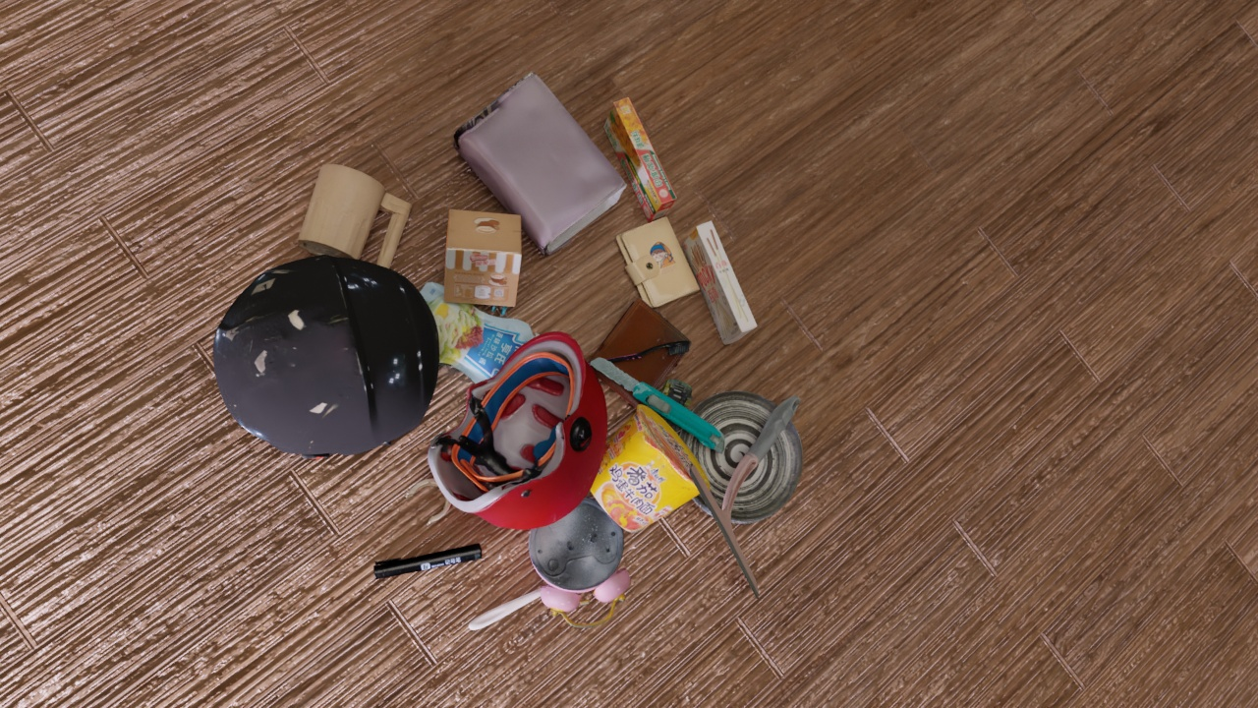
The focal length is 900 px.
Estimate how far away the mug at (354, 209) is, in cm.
115.7
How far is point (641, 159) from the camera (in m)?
1.230
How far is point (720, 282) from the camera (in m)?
1.215
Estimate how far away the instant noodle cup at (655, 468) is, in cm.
112.9
